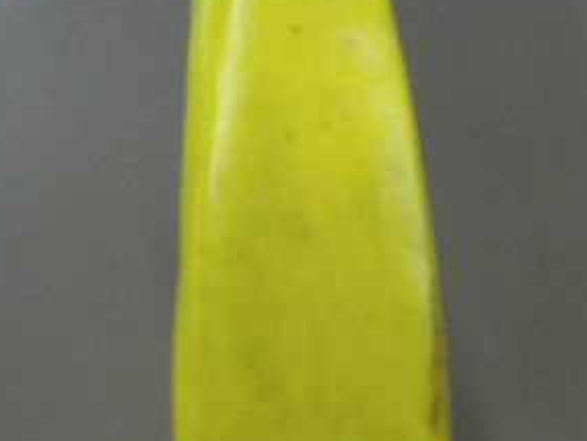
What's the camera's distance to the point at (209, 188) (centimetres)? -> Somewhere near 12.4 cm.
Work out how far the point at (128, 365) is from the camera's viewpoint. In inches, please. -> I'd estimate 13.5 in.
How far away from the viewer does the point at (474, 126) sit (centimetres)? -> Maybe 28.3 cm.
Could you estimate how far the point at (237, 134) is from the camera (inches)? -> About 4.9 in.
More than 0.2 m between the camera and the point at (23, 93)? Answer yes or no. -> Yes.
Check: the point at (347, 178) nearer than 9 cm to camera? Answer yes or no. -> No.
